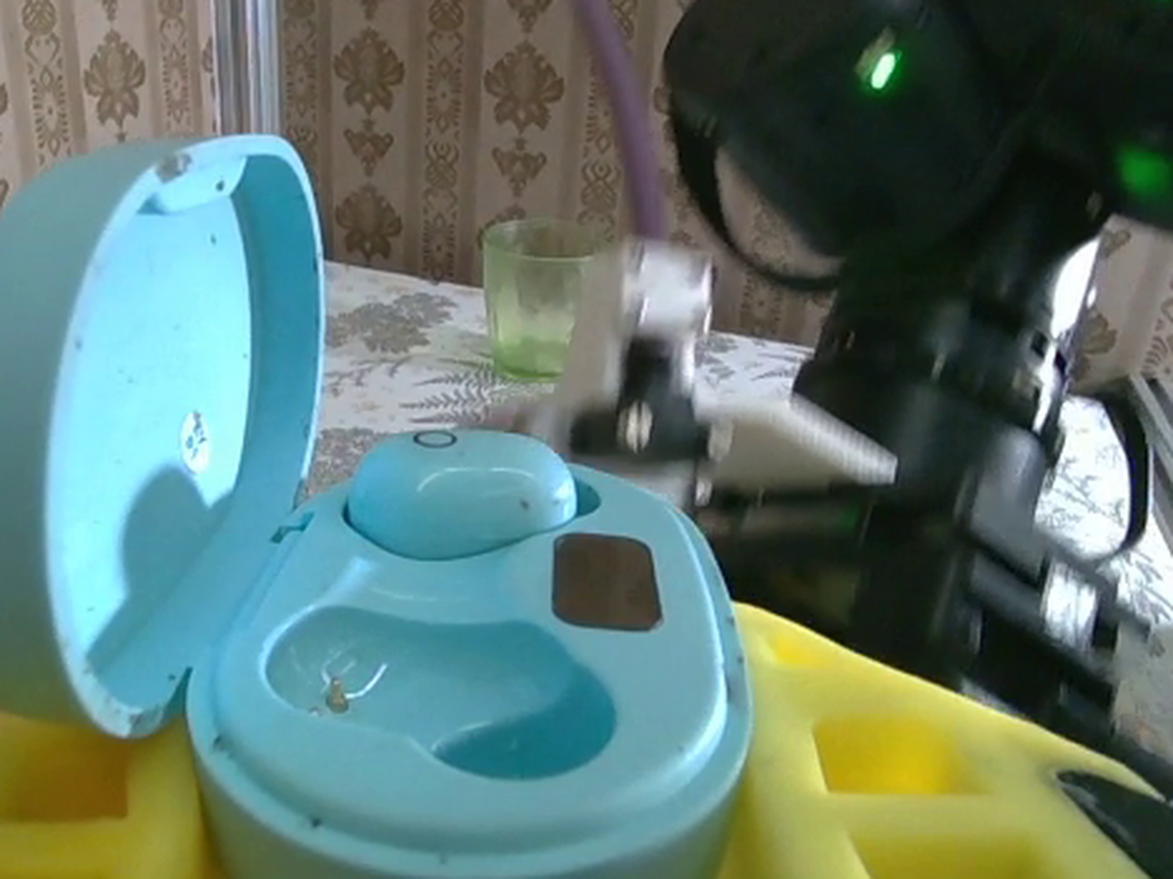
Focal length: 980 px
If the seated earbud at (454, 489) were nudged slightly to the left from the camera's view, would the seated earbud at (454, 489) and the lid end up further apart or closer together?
closer together
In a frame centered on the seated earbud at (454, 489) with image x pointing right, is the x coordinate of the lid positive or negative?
negative
